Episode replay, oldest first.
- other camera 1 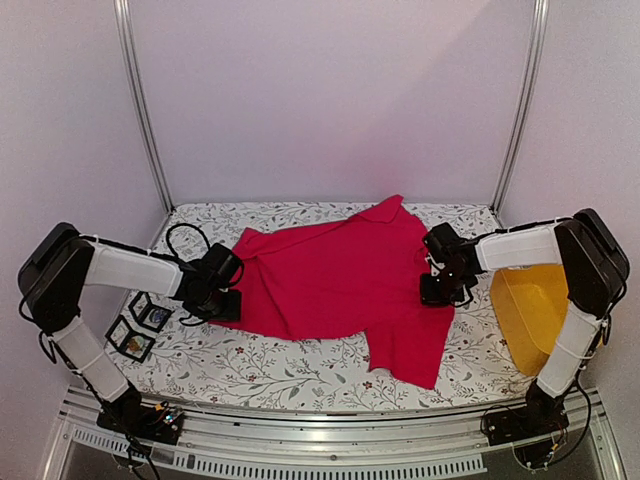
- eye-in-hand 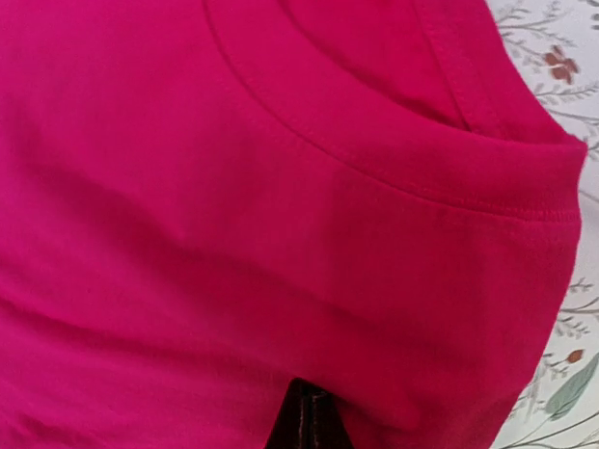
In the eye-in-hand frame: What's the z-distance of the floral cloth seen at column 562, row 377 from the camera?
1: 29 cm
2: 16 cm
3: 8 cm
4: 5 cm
3
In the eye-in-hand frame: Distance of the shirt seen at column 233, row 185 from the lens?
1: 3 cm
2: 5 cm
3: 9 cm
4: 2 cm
3
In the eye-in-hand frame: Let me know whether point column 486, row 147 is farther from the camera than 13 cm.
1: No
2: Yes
1
